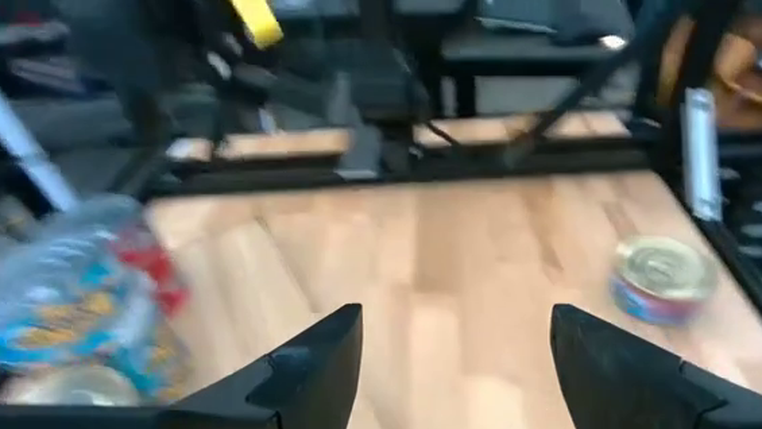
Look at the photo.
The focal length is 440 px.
My fingers vs the tin at (664, 281): how far apart, left to right (inches)?

right by 8.2 in

What is the forward (approach-axis) distance from the jaw tips to the tin at (664, 281) (inches)?

10.3 in

